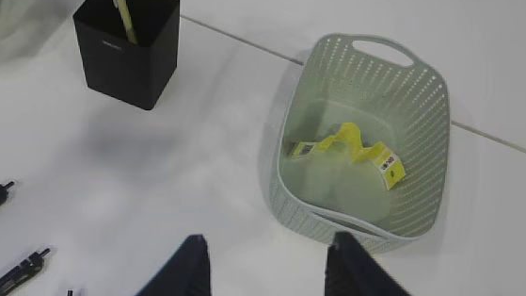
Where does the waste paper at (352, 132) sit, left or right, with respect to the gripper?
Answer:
right
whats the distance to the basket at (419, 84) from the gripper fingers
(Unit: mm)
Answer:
419 millimetres
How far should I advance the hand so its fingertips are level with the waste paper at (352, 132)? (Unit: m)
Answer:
0.356 metres
